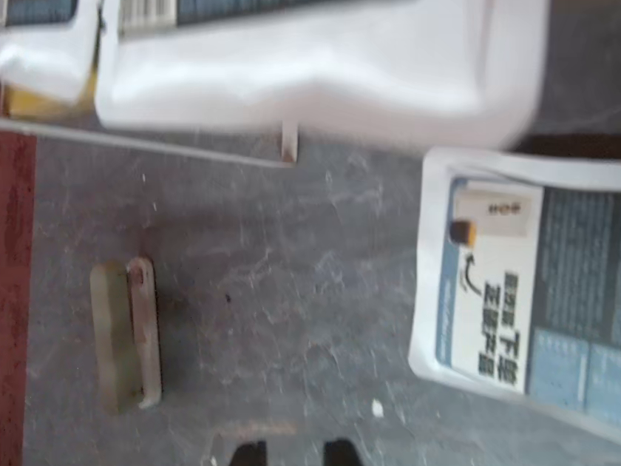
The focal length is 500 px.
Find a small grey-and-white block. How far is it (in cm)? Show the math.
Pixel: (124, 339)
Opposite edges: (95, 337), (158, 332)
Size in pixels = sqrt((158 - 95)^2 + (337 - 332)^2) = 63 px
Real size: about 4.5 cm
Distance from the camera = focal length * real size / size in pixels = 500 * 4.5 / 63 = 35.7 cm
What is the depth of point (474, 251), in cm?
21.2
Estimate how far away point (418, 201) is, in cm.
24.7
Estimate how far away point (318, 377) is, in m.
0.282
